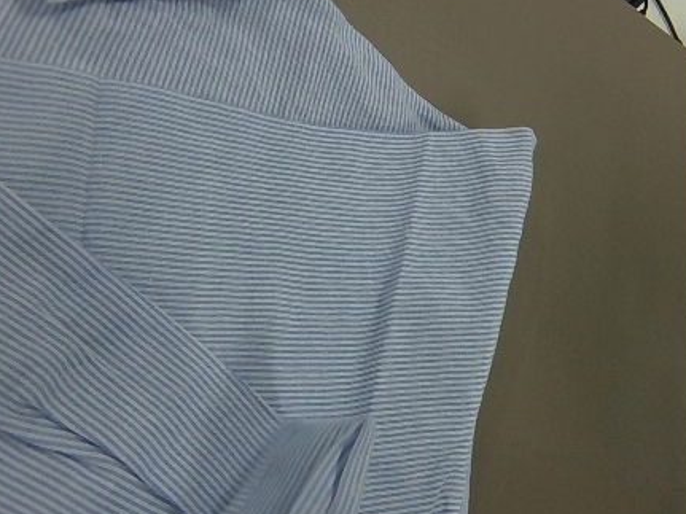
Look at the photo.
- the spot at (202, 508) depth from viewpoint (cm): 26
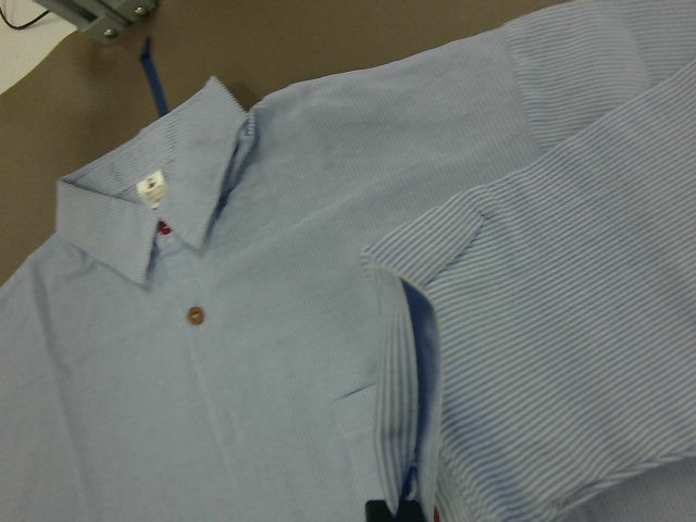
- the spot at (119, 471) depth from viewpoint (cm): 37
